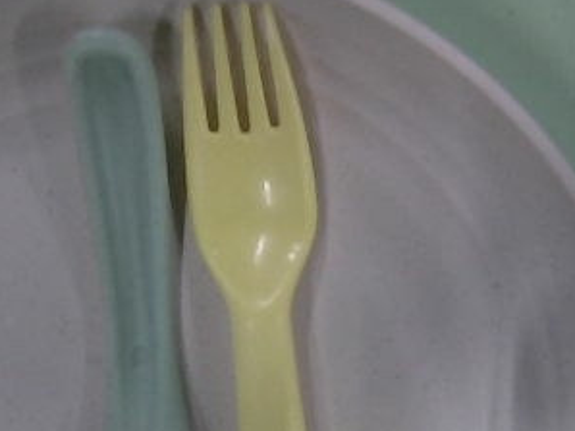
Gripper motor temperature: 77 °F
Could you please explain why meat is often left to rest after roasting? Resting lets the juices settle back into the meat, so less is lost when it is carved.
How far away does the point at (64,118) sit from the point where this was shot? Answer in centimeters. 18.3
The fork at pixel (263,248) is how far from the camera? Answer in centimeters. 17.8
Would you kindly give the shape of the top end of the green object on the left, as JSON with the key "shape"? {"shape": "rounded"}
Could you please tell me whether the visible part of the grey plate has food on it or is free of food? Free of food
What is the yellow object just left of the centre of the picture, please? It is a yellow fork.
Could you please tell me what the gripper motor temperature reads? The gripper motor temperature reads 77 °F.
